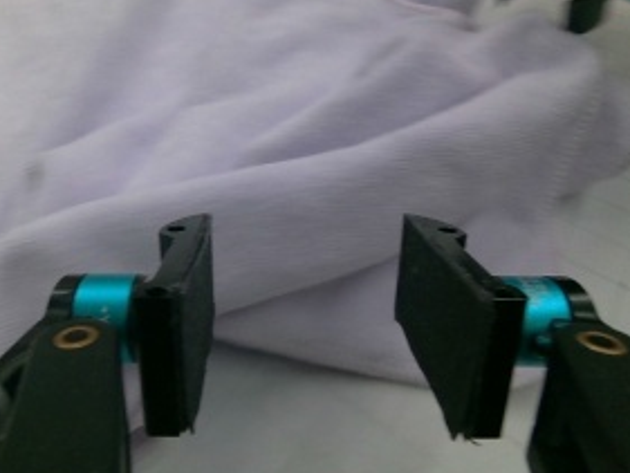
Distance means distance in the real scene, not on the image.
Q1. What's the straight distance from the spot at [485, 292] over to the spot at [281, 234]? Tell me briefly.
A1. Just about 0.083 m.

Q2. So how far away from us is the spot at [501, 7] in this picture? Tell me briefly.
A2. Its depth is about 0.314 m.

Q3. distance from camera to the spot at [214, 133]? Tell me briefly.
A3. 0.190 m.

